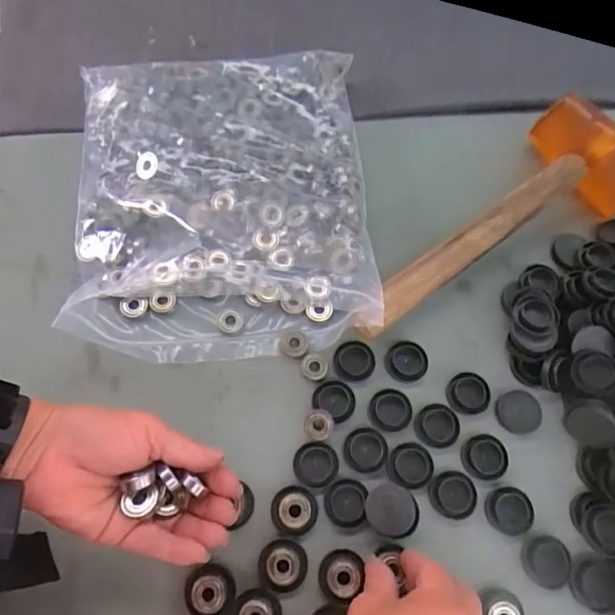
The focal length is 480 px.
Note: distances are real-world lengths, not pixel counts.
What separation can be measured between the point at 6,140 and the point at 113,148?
0.487 feet

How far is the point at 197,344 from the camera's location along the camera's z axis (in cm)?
37.9

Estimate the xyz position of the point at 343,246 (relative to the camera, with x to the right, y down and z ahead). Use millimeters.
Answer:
(29, -49, 385)

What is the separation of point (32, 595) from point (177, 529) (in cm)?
11.0

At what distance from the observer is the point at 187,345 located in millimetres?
378

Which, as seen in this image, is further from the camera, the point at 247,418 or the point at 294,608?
the point at 247,418

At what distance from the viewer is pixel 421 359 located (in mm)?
371

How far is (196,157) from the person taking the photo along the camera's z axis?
1.195ft

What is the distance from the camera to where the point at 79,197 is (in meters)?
0.40

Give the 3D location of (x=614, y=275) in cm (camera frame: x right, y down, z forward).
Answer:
(24.6, -2.5, 38.4)

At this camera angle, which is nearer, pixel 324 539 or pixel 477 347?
pixel 324 539

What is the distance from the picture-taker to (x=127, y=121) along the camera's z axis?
0.39 meters

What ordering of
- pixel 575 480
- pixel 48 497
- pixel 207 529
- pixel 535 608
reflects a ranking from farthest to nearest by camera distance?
1. pixel 575 480
2. pixel 535 608
3. pixel 207 529
4. pixel 48 497

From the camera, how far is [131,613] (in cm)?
31.1

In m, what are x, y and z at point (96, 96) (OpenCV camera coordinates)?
(-0.184, -0.183, 0.417)

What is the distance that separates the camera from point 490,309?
1.319ft

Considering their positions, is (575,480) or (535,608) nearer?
(535,608)

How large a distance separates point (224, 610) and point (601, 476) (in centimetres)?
27.7

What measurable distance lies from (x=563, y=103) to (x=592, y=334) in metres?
0.20

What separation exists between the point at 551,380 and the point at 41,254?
422 mm

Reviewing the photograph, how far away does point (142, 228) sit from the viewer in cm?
38.8

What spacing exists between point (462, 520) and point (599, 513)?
9.3 cm

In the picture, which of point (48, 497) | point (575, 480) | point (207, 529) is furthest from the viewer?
point (575, 480)
